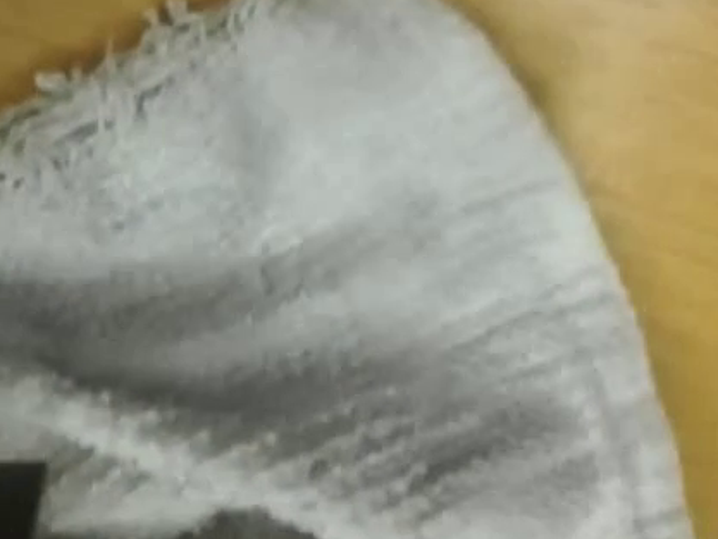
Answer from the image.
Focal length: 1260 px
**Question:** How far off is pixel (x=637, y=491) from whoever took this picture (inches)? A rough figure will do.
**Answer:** 9 in

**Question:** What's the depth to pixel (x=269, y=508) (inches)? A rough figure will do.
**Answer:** 8 in

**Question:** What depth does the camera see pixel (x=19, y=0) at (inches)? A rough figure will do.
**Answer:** 8 in

